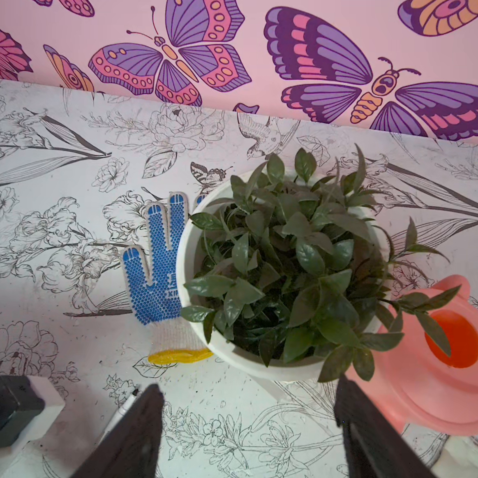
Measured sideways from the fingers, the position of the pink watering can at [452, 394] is 14 centimeters to the right.
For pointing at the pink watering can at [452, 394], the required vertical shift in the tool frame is down.
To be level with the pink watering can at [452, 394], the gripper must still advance 6 centimeters.
